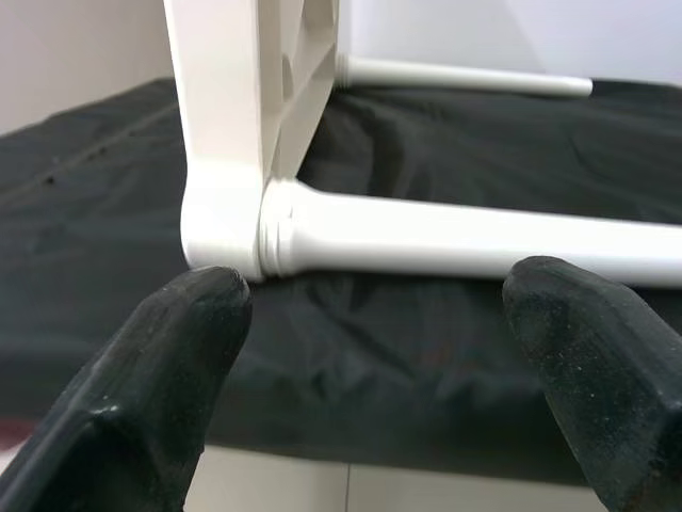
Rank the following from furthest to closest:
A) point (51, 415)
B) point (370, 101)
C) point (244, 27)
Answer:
point (370, 101)
point (244, 27)
point (51, 415)

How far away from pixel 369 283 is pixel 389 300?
14 mm

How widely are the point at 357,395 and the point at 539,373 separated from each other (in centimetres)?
9.3

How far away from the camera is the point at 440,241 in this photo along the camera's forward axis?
19.6 cm

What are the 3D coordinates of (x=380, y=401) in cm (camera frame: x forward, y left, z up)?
(17.0, -1.4, -5.7)

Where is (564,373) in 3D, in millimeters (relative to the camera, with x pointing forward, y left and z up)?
(79, -40, -22)

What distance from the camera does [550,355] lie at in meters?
0.084

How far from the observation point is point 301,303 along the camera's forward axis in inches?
7.67

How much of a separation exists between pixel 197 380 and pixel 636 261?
0.648 feet

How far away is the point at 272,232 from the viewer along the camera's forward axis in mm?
191

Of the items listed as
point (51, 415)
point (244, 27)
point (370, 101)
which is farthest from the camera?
point (370, 101)

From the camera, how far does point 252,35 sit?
0.529 ft

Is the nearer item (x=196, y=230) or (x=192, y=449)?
(x=192, y=449)

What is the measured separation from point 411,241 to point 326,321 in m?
0.052

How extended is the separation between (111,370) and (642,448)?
0.076 metres

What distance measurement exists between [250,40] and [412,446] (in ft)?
0.556

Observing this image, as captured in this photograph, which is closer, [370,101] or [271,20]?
[271,20]

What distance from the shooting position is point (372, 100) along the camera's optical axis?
0.527 meters

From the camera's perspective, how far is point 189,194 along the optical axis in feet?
0.638

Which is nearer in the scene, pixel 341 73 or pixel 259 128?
pixel 259 128

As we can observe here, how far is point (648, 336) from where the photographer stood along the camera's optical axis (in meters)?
0.064

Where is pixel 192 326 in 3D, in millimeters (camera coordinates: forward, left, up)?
(72, 25, -12)

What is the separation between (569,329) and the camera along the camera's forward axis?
0.076 meters
